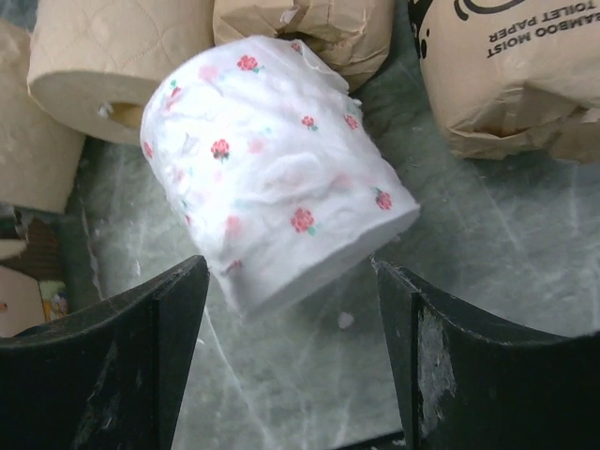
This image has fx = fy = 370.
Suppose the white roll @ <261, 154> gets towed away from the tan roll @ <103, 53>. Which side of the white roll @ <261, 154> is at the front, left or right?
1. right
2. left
1.
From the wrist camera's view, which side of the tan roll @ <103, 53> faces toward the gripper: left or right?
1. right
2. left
1.
